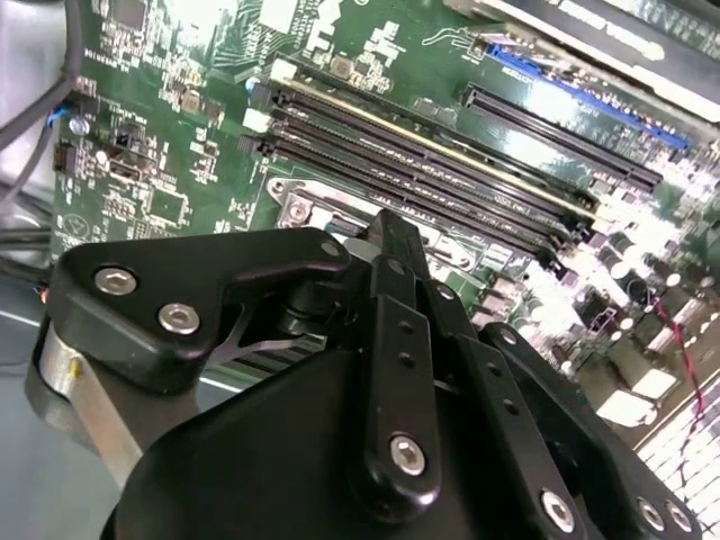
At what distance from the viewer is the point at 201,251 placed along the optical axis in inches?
3.57

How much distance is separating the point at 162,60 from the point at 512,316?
0.201 metres

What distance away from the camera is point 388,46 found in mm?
172

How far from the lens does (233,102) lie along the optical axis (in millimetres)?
185

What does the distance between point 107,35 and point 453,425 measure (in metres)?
0.192

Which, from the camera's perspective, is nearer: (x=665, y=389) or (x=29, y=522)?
(x=29, y=522)

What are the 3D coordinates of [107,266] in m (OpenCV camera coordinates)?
(-0.043, 0.000, 0.076)

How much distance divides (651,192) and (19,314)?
1.054 ft

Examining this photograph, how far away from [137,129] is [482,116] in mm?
147

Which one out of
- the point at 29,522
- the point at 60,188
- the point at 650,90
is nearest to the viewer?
the point at 650,90

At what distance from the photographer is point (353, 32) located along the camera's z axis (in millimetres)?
171

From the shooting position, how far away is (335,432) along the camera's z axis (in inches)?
2.85

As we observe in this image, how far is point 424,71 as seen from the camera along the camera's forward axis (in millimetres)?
176

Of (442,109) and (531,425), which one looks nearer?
(531,425)

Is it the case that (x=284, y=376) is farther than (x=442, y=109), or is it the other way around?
(x=442, y=109)

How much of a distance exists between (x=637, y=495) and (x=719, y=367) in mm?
158

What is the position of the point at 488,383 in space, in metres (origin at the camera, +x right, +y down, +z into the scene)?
(0.026, 0.023, 0.089)

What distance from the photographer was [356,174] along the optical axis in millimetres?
194

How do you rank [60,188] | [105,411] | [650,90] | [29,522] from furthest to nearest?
[60,188] → [29,522] → [650,90] → [105,411]

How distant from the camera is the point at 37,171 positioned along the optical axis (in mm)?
219

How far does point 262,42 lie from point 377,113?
0.173 feet

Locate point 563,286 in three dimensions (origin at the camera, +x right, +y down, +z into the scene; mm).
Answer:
(102, 10, 222)

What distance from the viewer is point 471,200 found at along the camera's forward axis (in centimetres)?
19.9
